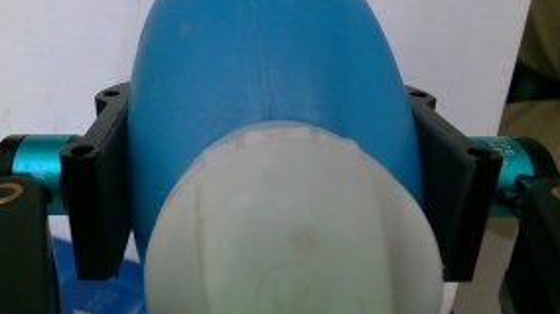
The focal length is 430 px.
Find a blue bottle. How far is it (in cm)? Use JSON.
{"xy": [269, 66], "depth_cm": 8.0}
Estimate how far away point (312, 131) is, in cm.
6.8
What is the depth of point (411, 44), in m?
0.327
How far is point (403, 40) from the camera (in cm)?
32.8
